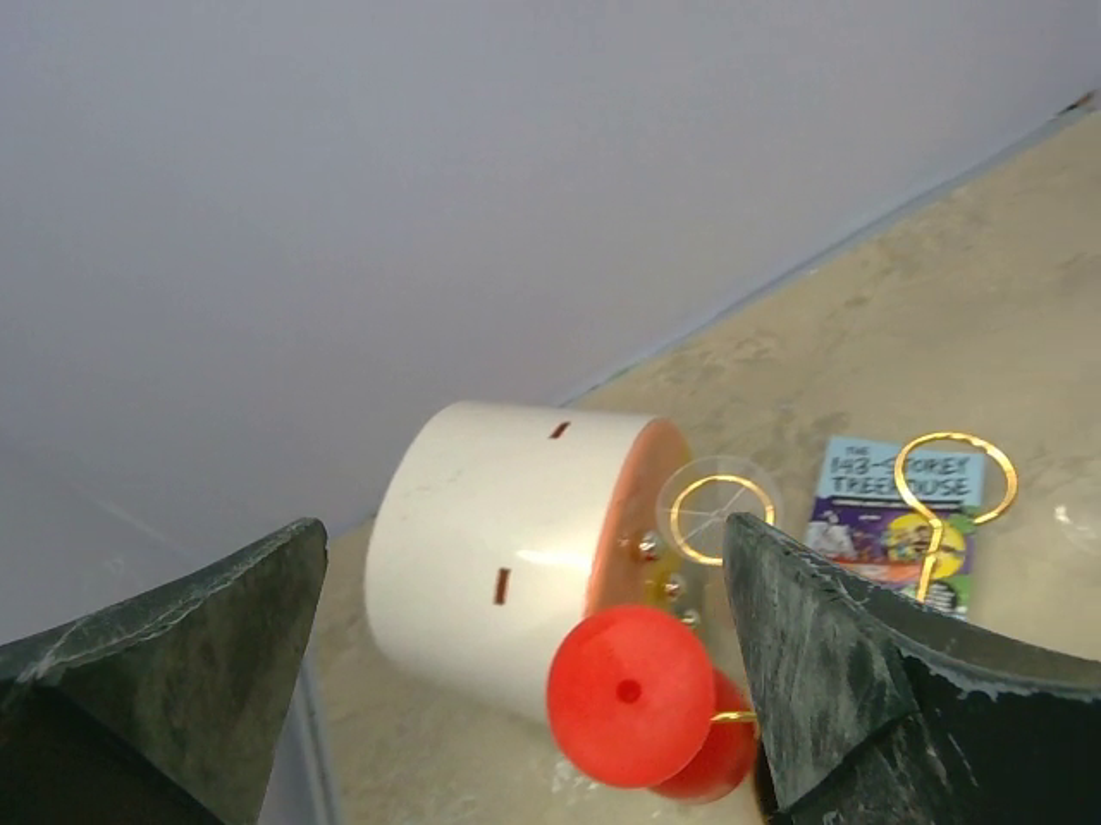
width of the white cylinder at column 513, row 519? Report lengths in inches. The width of the white cylinder at column 513, row 519 is 7.5in.
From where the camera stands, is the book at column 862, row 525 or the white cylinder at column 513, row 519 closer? In this photo, of the book at column 862, row 525 and the white cylinder at column 513, row 519, the one closer to the camera is the white cylinder.
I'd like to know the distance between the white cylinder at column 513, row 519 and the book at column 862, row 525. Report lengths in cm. Between the white cylinder at column 513, row 519 and the book at column 862, row 525, the distance is 34.0cm.
